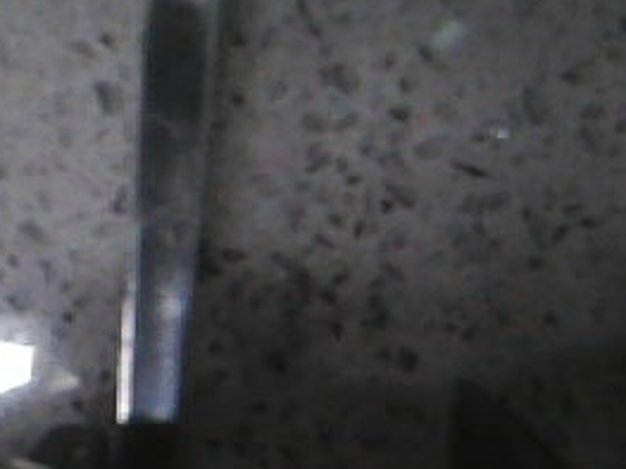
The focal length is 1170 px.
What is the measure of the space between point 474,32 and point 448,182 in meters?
0.016

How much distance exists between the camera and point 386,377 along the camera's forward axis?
12.7 cm

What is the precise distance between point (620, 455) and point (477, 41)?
4.7 centimetres

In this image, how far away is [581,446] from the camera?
128mm

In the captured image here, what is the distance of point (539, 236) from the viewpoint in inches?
4.98

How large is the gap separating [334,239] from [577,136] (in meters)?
0.028

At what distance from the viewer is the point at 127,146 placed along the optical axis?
124 mm

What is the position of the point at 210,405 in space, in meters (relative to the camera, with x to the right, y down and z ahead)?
(-0.011, 0.018, 0.127)

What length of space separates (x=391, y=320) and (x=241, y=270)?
0.056 ft

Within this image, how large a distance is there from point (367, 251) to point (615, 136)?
0.029 meters

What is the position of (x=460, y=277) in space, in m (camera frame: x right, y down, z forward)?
(0.016, 0.005, 0.127)

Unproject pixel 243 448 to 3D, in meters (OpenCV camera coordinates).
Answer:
(-0.007, 0.023, 0.127)

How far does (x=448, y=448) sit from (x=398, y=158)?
0.104ft

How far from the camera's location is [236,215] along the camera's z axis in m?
0.125

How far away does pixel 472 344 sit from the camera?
12.7 centimetres

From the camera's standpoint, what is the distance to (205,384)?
127 mm

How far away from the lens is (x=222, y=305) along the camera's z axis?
0.413 feet

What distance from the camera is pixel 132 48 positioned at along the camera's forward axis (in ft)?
0.404
